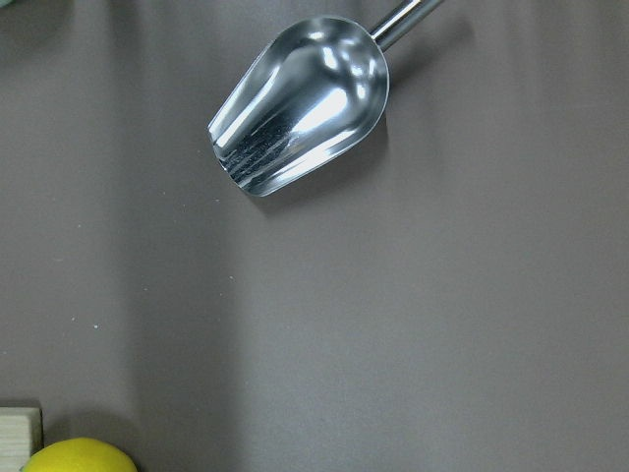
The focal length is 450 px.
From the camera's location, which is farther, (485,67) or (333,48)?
(485,67)

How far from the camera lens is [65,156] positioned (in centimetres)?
37.0

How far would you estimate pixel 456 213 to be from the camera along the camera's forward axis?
36.5 cm

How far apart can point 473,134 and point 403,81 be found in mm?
70

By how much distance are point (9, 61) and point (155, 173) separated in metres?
0.152

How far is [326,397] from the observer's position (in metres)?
0.370

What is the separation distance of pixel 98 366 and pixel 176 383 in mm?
66

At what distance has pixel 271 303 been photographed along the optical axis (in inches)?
14.54

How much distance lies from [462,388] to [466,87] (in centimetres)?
24.3

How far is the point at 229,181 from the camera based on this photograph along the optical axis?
1.207ft

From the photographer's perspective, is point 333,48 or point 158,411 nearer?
point 333,48

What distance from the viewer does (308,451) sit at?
1.218ft

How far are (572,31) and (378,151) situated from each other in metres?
0.181

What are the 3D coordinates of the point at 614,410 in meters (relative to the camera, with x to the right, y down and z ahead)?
(0.242, 0.143, 0.366)

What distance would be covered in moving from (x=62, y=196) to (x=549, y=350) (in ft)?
1.361

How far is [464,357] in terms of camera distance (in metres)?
0.367

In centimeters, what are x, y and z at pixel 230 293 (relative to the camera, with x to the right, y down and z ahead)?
(-6.9, 4.8, 37.0)

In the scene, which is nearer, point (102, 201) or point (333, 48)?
point (333, 48)

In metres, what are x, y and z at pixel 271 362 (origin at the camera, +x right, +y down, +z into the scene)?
(-0.036, 0.104, 0.370)

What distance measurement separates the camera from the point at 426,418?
36.9cm

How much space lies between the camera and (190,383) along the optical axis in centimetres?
37.2
